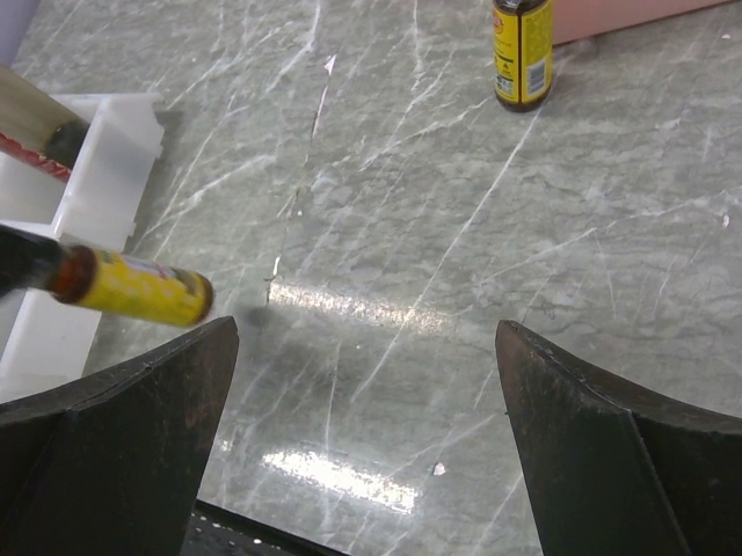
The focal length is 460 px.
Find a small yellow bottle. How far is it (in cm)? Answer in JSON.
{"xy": [522, 20], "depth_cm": 29.2}
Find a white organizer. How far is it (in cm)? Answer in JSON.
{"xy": [48, 335], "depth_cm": 39.7}
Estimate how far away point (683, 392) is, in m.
0.291
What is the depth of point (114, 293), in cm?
27.6
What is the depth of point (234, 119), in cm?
47.2
